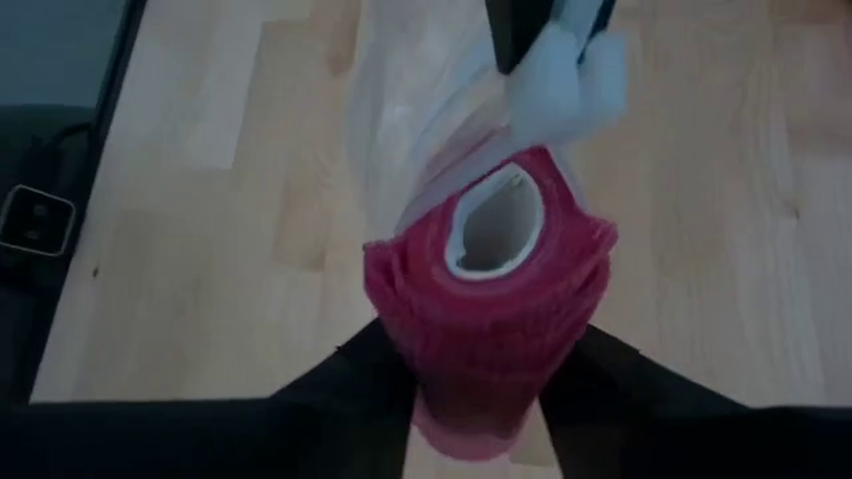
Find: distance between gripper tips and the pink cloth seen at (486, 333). 1.6 in
